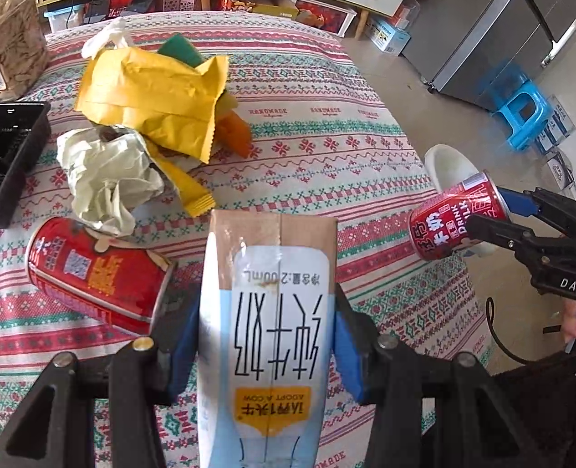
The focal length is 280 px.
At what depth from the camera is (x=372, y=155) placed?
0.945ft

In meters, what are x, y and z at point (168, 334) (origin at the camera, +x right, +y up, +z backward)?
(-0.037, -0.033, -0.079)

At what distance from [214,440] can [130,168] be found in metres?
0.160

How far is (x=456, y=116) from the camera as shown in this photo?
1168mm

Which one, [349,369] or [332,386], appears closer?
[349,369]

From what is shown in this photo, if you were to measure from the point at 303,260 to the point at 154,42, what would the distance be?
33.7 cm

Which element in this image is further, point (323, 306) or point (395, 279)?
point (395, 279)

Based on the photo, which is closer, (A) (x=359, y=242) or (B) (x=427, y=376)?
(B) (x=427, y=376)

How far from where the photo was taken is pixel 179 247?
0.187 m

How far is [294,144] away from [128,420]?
25.4cm

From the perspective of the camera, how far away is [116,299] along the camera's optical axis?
11.8 centimetres

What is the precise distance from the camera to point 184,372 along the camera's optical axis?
78 millimetres

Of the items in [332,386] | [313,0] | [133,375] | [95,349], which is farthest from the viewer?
[313,0]

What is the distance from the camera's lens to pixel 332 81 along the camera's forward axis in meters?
0.324

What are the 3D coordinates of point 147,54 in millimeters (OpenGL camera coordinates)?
(-91, 119, -140)

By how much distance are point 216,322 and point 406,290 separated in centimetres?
19.4

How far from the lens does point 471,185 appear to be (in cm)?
16.9

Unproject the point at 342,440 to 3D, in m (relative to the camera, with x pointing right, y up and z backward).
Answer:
(0.044, -0.152, -0.163)

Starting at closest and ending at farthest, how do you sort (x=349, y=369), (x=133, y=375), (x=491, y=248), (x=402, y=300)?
(x=133, y=375)
(x=349, y=369)
(x=402, y=300)
(x=491, y=248)

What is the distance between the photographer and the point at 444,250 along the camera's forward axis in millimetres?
197

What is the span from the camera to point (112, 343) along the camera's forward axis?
14.5cm

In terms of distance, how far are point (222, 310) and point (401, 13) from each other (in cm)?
158.4

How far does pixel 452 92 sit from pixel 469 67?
0.619 ft
